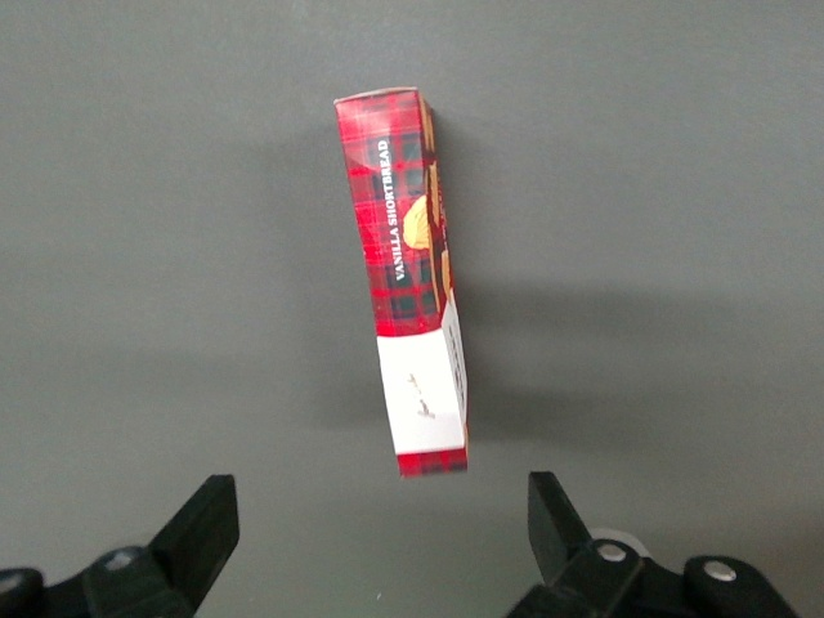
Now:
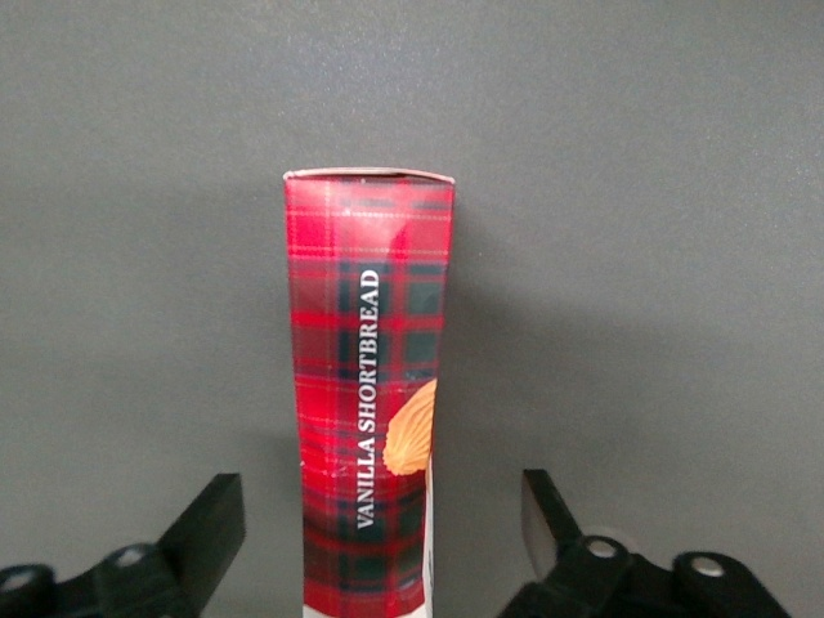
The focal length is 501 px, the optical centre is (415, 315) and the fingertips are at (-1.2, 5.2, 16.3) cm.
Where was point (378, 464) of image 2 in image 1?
[401, 242]
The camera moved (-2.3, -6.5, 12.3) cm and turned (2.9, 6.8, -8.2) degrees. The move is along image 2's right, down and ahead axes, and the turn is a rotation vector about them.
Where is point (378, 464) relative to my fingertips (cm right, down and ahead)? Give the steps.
Same point in image 1: (401, 242)
Lens distortion: small
Corrected for the turn = (401, 242) rotated by (-2.9, -6.8, 8.2) degrees = (350, 262)
Disparity in y = 262 − 464 = -202 px
Pixels from centre = 262 − 315 = -53 px
Depth = (focal length × move down − pixels from centre × move ahead) / disparity = (501 × (-6.5) − (-53) × 12.3) / (-202) = (-3256.5 − (-651.9)) / (-202) = -2604.6 / (-202) = 12.9 cm
Right of the camera = (x − centre x) × depth / focal length = (378 − 415) × 12.9 / 501 = -1.0 cm
Down from the camera = (y − centre y) × depth / focal length = (464 − 315) × 12.9 / 501 = 3.8 cm
From the fingertips = (right, down, depth) − fingertips = (-1.0, 3.8, 12.9) − (-1.2, 5.2, 16.3) = (0.2, -1.4, -3.4) cm
Would the fingertips close on that exact spot? no
